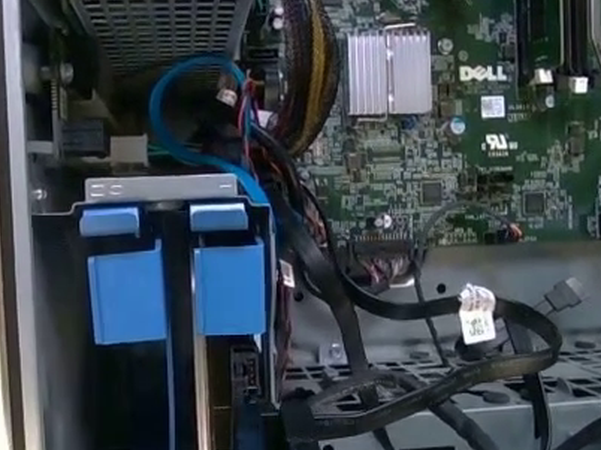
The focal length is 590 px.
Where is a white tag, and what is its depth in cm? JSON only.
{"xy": [477, 299], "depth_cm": 20.6}
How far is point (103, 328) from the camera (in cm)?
17.3
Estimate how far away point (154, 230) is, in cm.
18.1
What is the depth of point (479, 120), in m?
0.316
